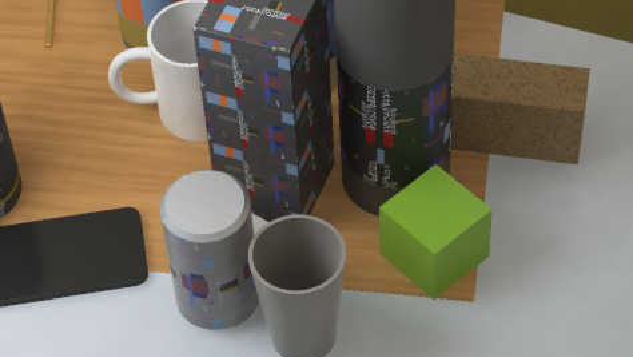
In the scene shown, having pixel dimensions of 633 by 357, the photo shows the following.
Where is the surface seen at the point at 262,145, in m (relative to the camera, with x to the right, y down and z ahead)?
(-0.041, -0.025, 1.372)

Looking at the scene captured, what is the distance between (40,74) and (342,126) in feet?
1.004

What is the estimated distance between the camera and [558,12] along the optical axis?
6.657ft

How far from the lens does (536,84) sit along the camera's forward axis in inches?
56.65

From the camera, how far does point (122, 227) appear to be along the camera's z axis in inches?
56.73

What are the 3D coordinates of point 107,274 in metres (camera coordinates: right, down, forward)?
(-0.164, 0.075, 1.413)

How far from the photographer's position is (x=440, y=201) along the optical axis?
1379mm

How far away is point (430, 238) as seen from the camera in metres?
1.358

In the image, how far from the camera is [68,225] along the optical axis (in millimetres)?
1445

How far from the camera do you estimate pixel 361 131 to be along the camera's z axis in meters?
1.376

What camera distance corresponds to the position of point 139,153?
1499 mm
